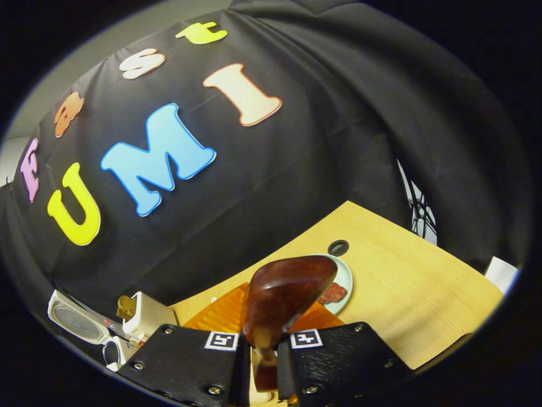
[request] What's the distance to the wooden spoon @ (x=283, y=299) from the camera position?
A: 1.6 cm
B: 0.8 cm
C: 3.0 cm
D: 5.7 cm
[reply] D
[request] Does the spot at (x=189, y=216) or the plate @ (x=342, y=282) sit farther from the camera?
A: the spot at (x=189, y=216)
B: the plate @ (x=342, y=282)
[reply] A
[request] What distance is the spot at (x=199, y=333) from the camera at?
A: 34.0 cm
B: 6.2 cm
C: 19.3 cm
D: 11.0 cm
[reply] B
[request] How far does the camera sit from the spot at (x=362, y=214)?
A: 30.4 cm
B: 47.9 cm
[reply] B
